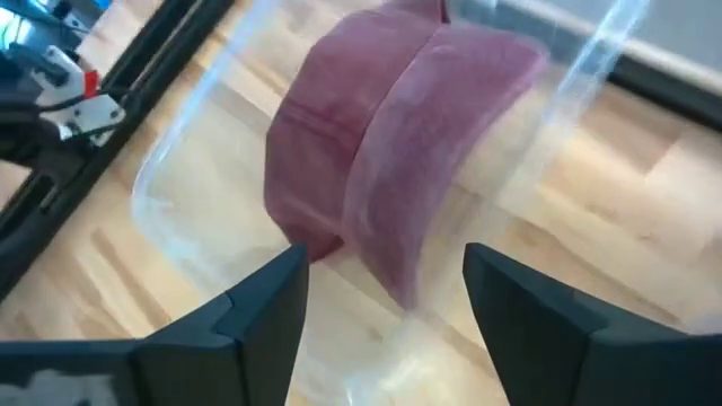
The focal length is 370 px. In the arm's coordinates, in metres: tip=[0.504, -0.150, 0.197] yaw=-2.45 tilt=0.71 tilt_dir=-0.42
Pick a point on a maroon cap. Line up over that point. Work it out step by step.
Maroon cap: pixel (407, 147)
Where the gripper would land: (461, 287)
Error right in the image ≈ -0.005 m
Error up in the image ≈ 0.057 m
Image right, in the arm's axes = (cos(yaw), sin(yaw)) = (cos(-2.45), sin(-2.45)) = (-0.770, -0.638)
Image up, in the arm's axes = (-sin(yaw), cos(yaw)) = (0.638, -0.770)
Move = error right · image right + error up · image up = -0.005 · (-0.770, -0.638) + 0.057 · (0.638, -0.770) = (0.040, -0.041) m
Target = tip + move = (0.504, -0.150) + (0.040, -0.041) = (0.544, -0.191) m
Distance to move = √(0.040² + (-0.041)²) = 0.057 m
Lined up before the move (within 0.02 m)? 0.057 ≥ 0.02, so no
